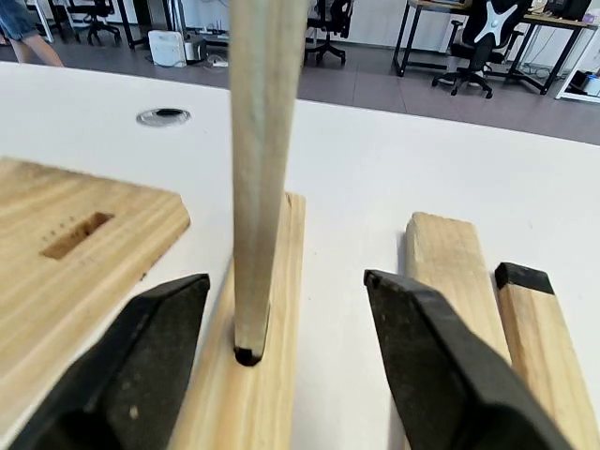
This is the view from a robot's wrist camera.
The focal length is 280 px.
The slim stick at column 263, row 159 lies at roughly 0.056 m from the camera.
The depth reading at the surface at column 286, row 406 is 0.103 m.
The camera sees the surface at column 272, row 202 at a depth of 0.063 m.
